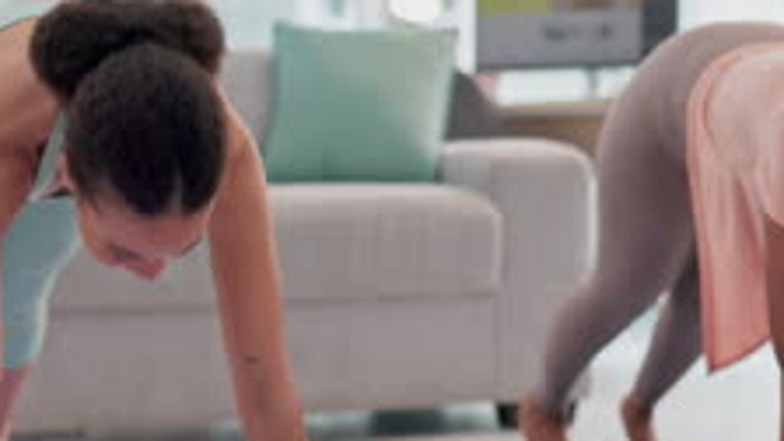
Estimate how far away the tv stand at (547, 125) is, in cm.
494.1
